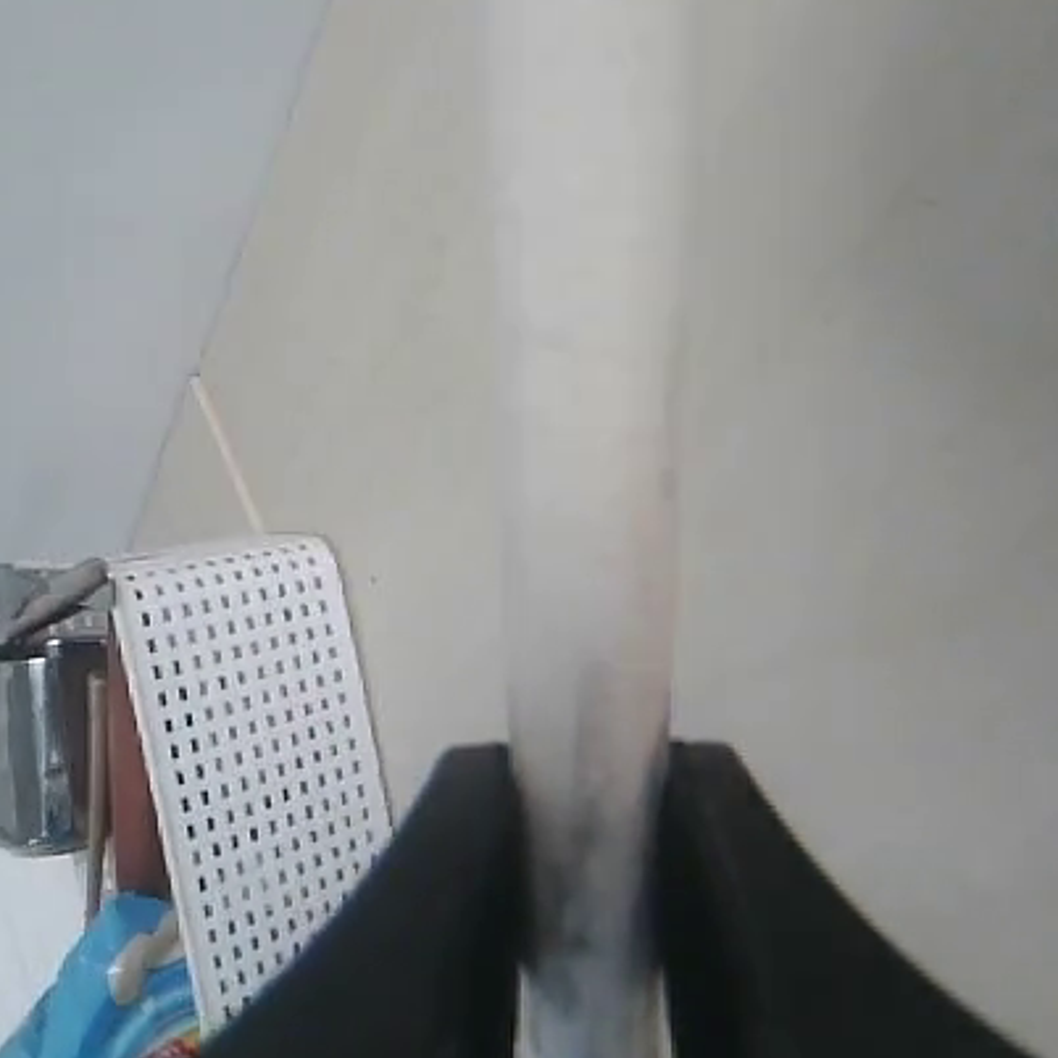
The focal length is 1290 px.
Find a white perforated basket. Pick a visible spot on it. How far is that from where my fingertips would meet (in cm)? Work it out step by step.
Where the fingertips would meet: at (590, 839), depth ≈ 12.0 cm
White perforated basket: at (238, 646), depth ≈ 48.8 cm
Forward = object depth - fingertip depth = 48.8 - 12.0 = 36.8 cm
Right of the fingertips ≈ -12.8 cm
Down from the fingertips ≈ 2.5 cm
Straight-line distance = sqrt(forward^2 + right^2 + down^2) = sqrt(36.8^2 + (-12.8)^2 + 2.5^2) = 39.0 cm
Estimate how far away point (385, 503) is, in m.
0.484
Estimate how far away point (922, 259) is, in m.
0.274
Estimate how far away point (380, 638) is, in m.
0.507
